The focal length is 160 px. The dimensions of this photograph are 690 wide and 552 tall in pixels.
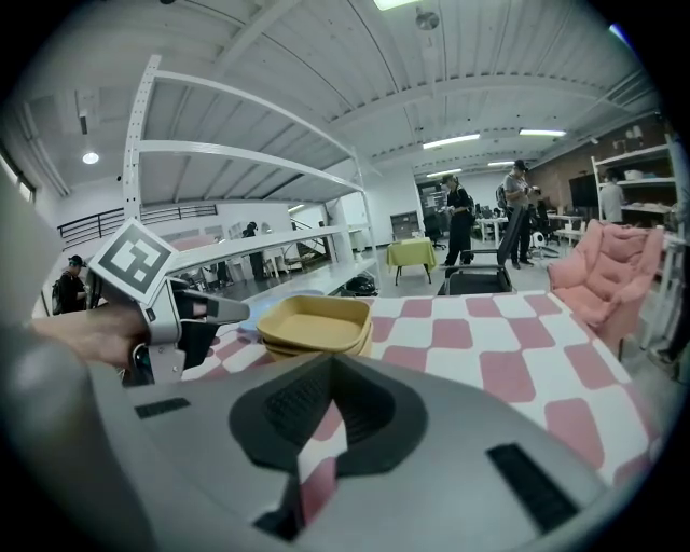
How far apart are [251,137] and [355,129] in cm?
246.3

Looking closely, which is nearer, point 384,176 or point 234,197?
point 234,197

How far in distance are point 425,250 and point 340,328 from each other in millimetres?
2365

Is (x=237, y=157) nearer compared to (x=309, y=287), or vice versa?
(x=237, y=157)

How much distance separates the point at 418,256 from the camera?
2.247 metres

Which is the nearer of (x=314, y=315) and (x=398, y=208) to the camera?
(x=314, y=315)

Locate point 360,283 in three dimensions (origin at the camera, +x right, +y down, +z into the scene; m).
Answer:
(0.292, 0.101, 1.963)

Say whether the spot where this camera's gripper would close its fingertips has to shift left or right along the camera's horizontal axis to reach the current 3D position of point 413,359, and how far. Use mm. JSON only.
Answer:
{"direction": "right", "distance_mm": 117}

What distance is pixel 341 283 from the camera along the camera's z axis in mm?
1250

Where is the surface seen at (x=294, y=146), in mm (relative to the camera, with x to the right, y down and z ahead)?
(-377, -1168, 1226)

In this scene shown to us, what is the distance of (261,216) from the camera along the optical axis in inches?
153.92

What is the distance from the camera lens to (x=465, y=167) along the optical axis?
385.1 cm

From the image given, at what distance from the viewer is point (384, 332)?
0.287m

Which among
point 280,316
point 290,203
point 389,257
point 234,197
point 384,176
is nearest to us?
point 280,316

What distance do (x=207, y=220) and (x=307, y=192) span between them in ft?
14.454

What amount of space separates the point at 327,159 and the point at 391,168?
3.968m

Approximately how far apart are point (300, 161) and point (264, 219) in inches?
110.27

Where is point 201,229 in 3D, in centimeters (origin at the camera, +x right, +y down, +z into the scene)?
(-393.4, -133.0, 383.5)

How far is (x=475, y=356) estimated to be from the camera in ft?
0.556

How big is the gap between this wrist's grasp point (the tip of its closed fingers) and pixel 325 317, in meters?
0.187

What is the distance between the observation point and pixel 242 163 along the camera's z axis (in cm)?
67.3

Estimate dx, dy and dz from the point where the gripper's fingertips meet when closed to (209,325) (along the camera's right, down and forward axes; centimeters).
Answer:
(-13.9, 0.5, 4.9)

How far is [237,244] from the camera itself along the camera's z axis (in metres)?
0.579

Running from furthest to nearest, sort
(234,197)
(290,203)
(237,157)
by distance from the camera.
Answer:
1. (290,203)
2. (234,197)
3. (237,157)

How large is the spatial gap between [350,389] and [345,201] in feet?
17.391

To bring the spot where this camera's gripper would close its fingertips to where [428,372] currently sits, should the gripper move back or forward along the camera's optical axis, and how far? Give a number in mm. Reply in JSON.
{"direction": "forward", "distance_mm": 70}

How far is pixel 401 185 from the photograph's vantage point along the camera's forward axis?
14.812 ft
